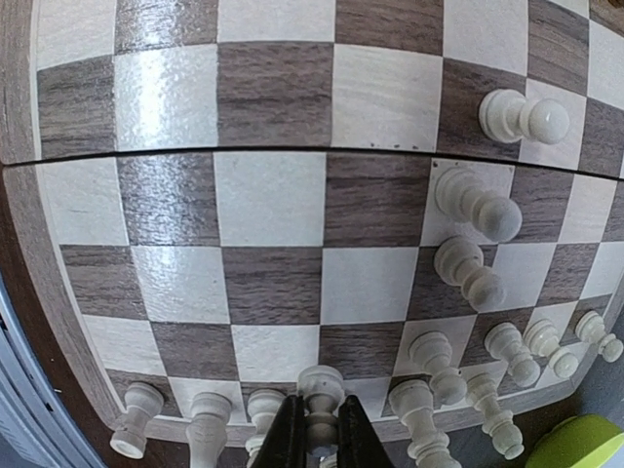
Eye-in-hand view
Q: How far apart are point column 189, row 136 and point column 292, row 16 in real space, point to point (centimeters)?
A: 4.2 cm
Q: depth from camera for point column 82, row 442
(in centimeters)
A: 17.9 cm
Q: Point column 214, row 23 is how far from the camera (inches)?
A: 2.8 in
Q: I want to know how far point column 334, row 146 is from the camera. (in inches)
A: 3.4 in
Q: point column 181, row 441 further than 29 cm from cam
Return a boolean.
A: False
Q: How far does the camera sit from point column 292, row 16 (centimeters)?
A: 7.3 cm
